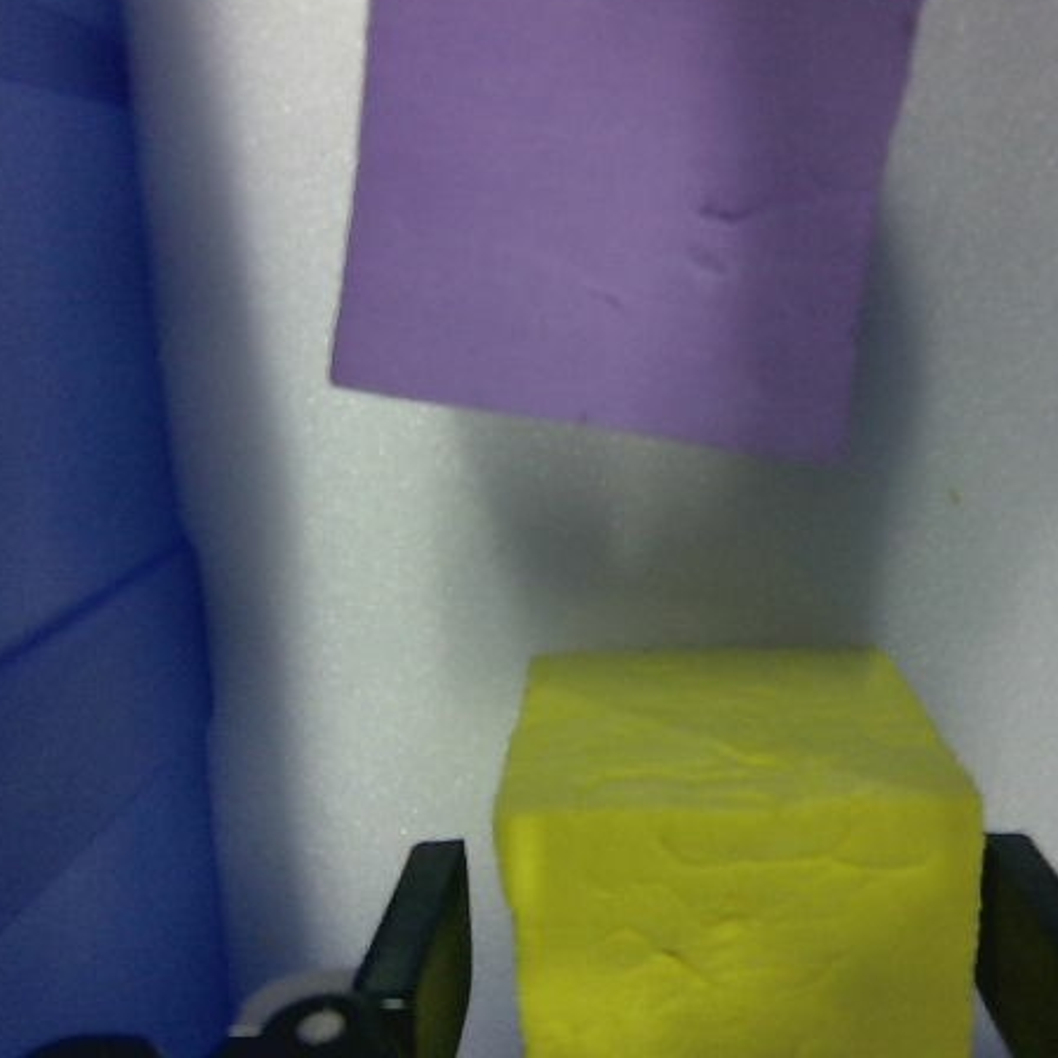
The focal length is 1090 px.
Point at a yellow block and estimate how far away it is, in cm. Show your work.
Location: (734, 856)
Endpoints: (498, 854), (981, 854)
Span in the image = 981 - 498 = 483 px
Real span ≈ 6.1 cm
Distance = focal length * real span / span in the image = 1090 * 6.1 / 483 = 13.8 cm
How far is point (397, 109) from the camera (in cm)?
11.7
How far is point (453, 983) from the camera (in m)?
0.13
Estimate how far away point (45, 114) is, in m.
0.15
